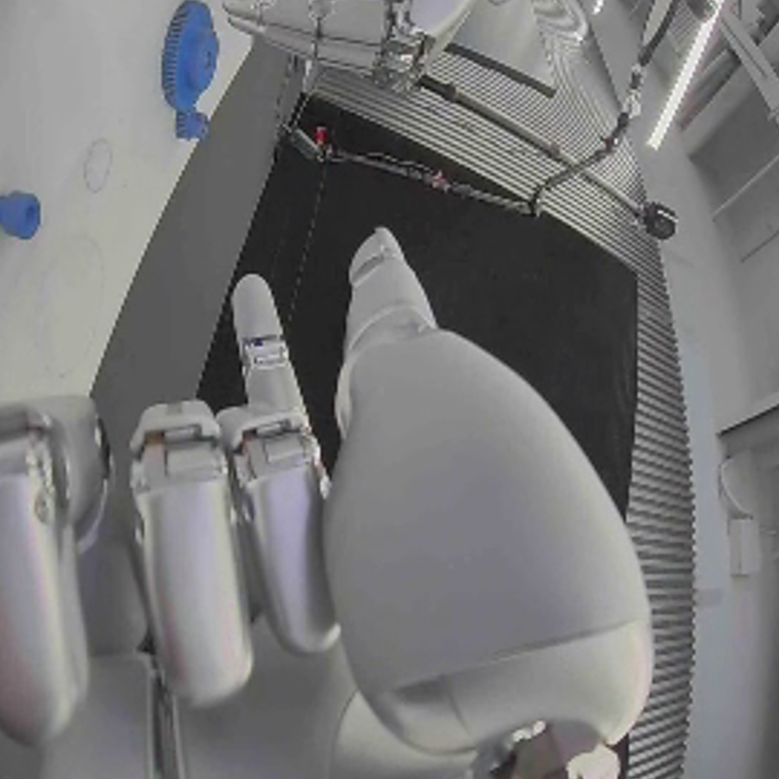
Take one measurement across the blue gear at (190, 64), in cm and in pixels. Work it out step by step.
Physical size ≈ 6.0 cm
Endpoints: (190, 1), (190, 108)
Apparent size = 108 − 1 = 107 px
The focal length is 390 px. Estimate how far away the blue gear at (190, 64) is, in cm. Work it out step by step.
Depth = focal length × physical size / apparent size = 390 × 6.0 / 107 = 21.9 cm
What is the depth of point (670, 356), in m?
1.114
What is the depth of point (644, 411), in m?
1.026
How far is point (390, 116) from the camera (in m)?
0.991
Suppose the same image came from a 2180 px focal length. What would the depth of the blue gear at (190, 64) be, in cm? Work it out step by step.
Depth = focal length × physical size / apparent size = 2180 × 6.0 / 107 = 122.2 cm
